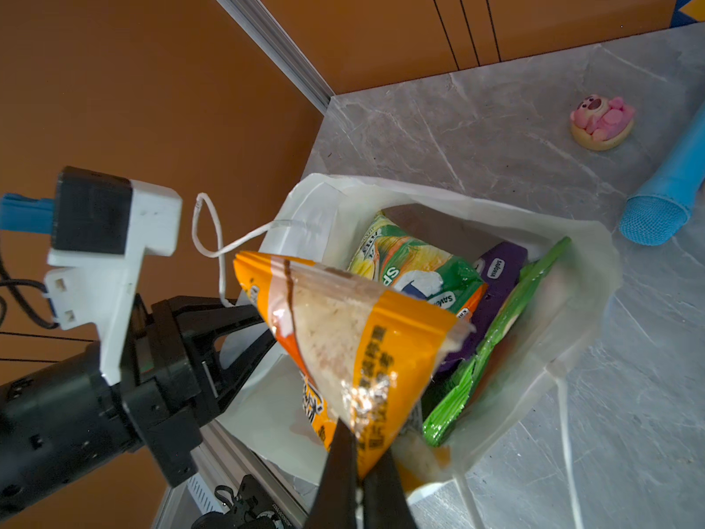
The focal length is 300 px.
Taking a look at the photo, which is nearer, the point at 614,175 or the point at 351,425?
the point at 351,425

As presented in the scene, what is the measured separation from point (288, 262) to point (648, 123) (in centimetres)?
45.8

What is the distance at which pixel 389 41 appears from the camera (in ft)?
1.75

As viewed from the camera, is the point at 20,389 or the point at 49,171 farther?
the point at 49,171

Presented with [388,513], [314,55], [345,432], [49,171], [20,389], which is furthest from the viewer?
[314,55]

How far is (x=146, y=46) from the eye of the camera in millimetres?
481

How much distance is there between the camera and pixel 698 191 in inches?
11.40

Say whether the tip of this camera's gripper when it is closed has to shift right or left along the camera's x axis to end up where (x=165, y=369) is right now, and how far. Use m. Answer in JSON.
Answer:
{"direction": "left", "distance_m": 0.091}

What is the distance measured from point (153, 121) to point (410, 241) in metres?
0.52

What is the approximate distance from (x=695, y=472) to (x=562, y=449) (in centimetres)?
9.2

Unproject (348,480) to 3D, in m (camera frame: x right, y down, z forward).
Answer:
(-0.001, 0.044, 0.066)

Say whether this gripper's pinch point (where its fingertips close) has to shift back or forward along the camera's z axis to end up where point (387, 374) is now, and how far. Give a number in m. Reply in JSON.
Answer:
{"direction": "back", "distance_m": 0.025}

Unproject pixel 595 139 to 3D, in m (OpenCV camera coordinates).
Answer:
(0.285, -0.137, 0.337)

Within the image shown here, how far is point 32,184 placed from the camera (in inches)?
16.71

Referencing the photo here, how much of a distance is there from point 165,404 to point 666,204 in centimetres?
41.8

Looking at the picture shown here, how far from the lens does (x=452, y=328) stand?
0.224 feet

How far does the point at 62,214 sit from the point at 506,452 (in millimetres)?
411

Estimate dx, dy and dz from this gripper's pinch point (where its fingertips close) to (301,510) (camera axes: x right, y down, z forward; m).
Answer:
(-0.078, 0.298, 0.362)

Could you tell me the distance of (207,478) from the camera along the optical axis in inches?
23.27

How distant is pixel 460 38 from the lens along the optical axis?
0.48 m

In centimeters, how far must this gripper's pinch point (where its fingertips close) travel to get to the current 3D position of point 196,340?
12.2

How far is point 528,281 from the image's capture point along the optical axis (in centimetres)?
17.8

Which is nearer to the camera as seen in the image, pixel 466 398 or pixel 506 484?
pixel 466 398

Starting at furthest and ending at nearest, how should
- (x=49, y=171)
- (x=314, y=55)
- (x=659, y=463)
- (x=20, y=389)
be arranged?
(x=314, y=55), (x=49, y=171), (x=659, y=463), (x=20, y=389)

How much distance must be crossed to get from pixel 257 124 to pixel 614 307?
0.67 m

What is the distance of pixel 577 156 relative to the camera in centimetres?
36.4

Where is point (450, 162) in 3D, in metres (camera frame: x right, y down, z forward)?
(0.158, -0.153, 0.469)
